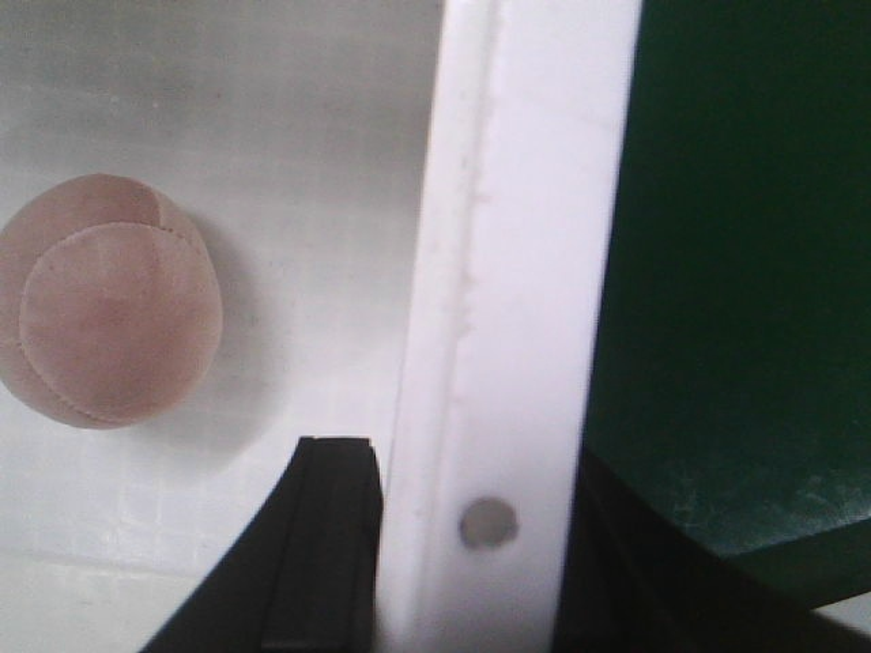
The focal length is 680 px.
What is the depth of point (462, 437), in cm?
7.0
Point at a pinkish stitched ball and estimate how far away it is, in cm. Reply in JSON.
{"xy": [110, 295], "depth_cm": 21.5}
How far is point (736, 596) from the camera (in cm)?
7.3
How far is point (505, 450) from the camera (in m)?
0.071
